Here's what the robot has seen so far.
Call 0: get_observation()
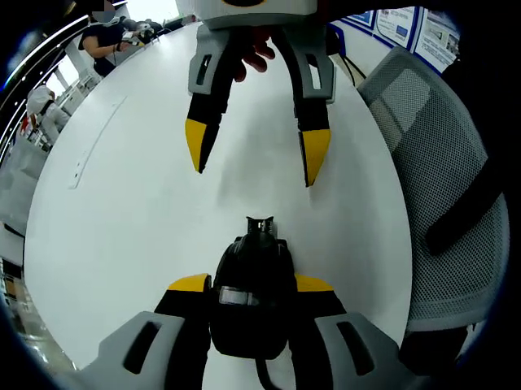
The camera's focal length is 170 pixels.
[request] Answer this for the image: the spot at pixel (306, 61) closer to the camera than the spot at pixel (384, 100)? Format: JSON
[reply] {"answer": true}
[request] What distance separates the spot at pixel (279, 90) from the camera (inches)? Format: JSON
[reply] {"answer_in": 10.2}
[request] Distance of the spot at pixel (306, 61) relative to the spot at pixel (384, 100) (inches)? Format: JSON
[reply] {"answer_in": 11.0}
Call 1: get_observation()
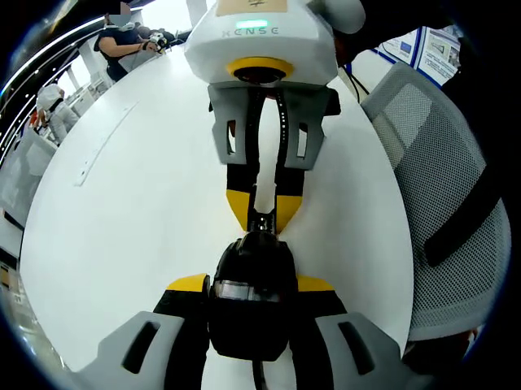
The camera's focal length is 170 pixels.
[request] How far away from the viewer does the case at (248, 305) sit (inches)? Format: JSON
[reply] {"answer_in": 2.7}
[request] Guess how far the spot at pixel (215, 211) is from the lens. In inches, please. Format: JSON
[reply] {"answer_in": 7.4}
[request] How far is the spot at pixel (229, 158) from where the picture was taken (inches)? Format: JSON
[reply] {"answer_in": 5.3}
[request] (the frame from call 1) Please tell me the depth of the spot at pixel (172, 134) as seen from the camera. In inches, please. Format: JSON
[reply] {"answer_in": 10.2}
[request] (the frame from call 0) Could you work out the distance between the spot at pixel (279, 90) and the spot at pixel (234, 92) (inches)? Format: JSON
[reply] {"answer_in": 3.1}
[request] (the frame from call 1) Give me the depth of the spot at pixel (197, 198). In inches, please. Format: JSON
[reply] {"answer_in": 7.7}
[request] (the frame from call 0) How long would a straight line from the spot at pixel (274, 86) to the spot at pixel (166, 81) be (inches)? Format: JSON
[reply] {"answer_in": 11.2}
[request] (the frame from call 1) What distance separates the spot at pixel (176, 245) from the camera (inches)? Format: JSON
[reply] {"answer_in": 6.7}
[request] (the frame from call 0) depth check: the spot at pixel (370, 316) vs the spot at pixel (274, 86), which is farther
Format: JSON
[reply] {"answer": "spot at pixel (274, 86)"}
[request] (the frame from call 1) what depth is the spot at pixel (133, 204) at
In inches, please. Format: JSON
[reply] {"answer_in": 7.8}
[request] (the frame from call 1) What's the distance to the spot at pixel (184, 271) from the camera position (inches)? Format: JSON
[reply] {"answer_in": 6.2}
